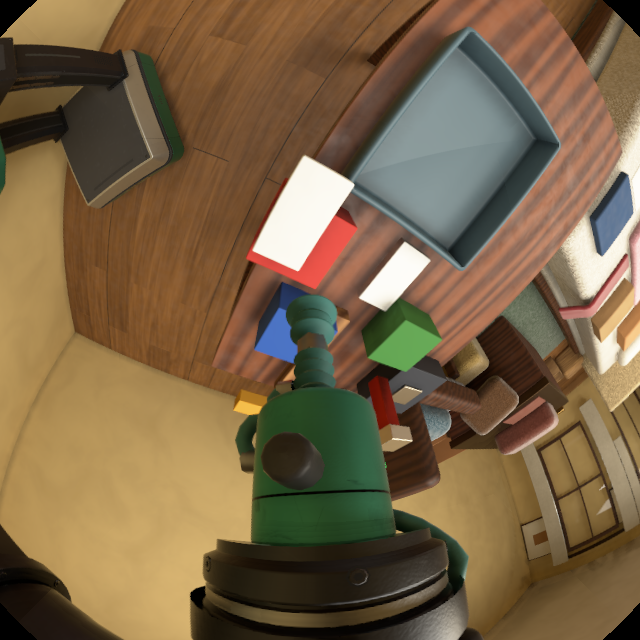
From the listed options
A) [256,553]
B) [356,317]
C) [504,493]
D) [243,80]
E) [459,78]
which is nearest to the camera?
[256,553]

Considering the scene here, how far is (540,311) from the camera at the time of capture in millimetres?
1546

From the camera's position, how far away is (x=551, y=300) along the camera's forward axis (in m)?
1.263

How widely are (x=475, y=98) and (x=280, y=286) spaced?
0.415m

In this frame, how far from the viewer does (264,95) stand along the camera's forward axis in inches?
28.35

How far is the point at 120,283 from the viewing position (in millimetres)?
1225

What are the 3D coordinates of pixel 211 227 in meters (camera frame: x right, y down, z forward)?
(-0.512, -0.436, 1.087)

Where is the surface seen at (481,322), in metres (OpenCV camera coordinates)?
(0.361, 0.006, 0.498)

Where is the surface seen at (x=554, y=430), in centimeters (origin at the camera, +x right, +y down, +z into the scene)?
(391.3, 184.4, 273.3)

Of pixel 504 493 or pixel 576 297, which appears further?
pixel 504 493

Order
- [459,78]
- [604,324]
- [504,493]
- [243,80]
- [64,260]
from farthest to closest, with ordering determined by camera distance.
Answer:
[504,493] > [64,260] > [604,324] > [243,80] > [459,78]

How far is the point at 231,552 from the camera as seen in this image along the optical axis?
3.5 cm

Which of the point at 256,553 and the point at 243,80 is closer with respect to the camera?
the point at 256,553

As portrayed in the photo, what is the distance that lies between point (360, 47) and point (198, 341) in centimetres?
183.0

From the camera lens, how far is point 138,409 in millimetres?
1457

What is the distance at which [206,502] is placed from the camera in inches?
50.77

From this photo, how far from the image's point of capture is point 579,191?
27.8 cm

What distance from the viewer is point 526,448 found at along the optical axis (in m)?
2.918

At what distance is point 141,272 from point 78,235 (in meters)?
0.511

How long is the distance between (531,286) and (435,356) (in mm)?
1504

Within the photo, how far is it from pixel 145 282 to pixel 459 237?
1522mm

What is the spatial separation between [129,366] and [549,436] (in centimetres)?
569.9

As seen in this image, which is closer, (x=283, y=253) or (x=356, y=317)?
(x=283, y=253)
